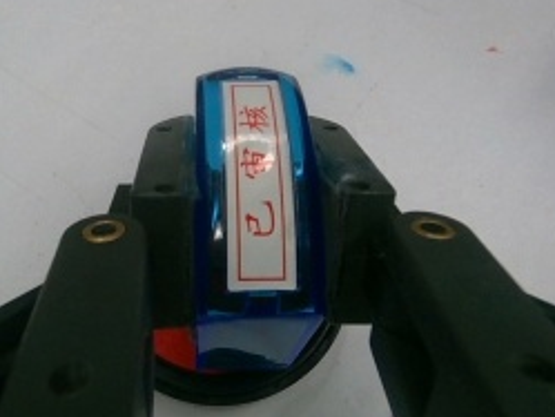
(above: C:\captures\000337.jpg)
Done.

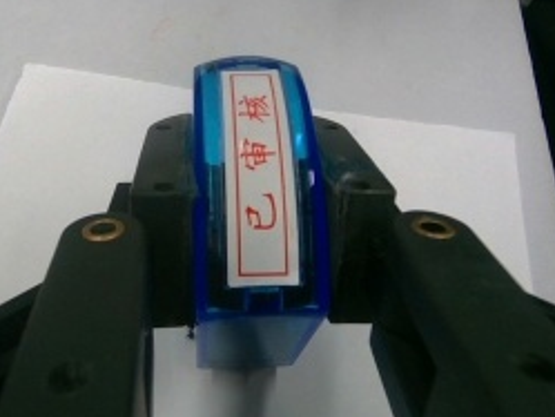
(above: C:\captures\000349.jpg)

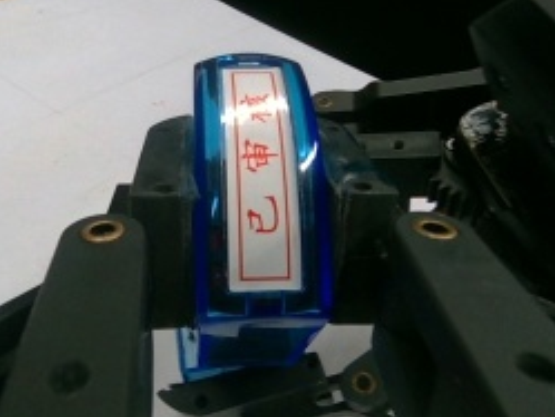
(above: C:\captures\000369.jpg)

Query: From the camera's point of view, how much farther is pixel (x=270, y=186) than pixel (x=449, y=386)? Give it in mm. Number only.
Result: 27
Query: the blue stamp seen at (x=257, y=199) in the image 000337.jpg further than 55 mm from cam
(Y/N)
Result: Y
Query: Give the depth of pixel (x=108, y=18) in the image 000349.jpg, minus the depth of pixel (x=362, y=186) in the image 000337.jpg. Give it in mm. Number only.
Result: 66
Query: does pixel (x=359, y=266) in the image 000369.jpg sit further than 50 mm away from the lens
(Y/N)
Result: Y
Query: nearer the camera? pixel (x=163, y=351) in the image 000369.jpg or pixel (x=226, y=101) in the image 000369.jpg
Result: pixel (x=226, y=101) in the image 000369.jpg
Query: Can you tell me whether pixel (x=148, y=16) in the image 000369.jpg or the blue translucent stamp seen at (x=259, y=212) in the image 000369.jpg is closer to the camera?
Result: blue translucent stamp seen at (x=259, y=212) in the image 000369.jpg
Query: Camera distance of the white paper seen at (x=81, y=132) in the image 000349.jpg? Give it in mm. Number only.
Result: 133
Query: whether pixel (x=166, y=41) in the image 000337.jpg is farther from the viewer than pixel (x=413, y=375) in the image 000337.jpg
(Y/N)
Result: Y
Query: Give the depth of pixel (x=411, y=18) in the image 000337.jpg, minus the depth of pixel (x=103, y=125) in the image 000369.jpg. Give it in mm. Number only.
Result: -101
